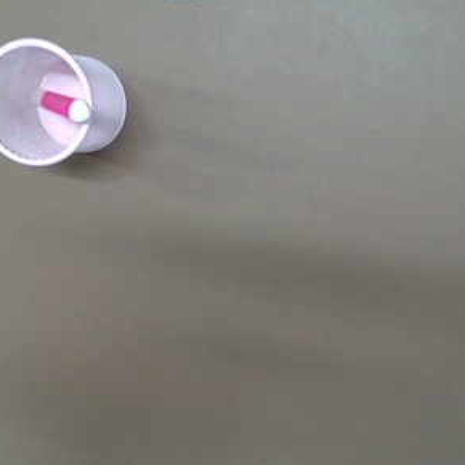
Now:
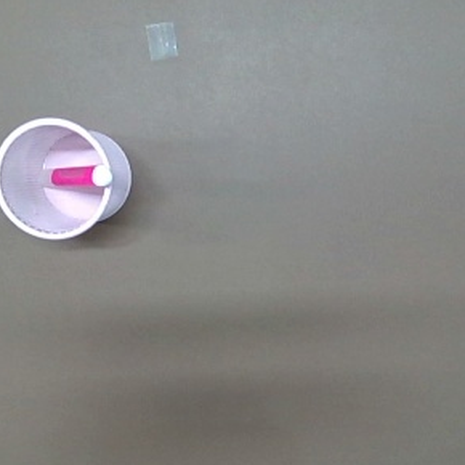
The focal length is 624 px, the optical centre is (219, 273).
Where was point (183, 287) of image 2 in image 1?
[156, 237]
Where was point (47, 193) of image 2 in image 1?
[39, 113]
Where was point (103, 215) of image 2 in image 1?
[80, 149]
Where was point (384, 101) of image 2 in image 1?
[399, 92]
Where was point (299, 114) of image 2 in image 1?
[308, 87]
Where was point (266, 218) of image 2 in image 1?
[252, 187]
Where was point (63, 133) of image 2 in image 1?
[56, 58]
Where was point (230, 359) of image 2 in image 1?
[188, 318]
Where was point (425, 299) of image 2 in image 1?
[395, 304]
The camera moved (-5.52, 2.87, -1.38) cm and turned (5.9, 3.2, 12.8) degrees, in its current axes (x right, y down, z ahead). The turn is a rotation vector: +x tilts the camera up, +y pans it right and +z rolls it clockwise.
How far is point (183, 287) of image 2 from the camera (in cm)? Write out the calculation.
In image 1: (156, 237)
Lens distortion: small
Without the rotation = (156, 237) rotated by (-5.9, -3.2, -12.8) degrees = (121, 320)
Disparity in x = 121 - 183 = -62 px
Pixels from centre = 121 - 219 = -98 px
Depth = (focal length * move right - pixels from centre * move ahead) / disparity = (624 * (-5.52) - (-98) * (-1.38)) / (-62) = (-3444.48 - 135.24) / (-62) = -3579.72 / (-62) = 57.7 cm
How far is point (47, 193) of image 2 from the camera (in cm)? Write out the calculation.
In image 1: (39, 113)
Lens distortion: small
Without the rotation = (39, 113) rotated by (-5.9, -3.2, -12.8) degrees = (-20, 224)
Disparity in x = -20 - 47 = -67 px
Pixels from centre = -20 - 219 = -239 px
Depth = (focal length * move right - pixels from centre * move ahead) / disparity = (624 * (-5.52) - (-239) * (-1.38)) / (-67) = (-3444.48 - 329.82) / (-67) = -3774.3 / (-67) = 56.3 cm
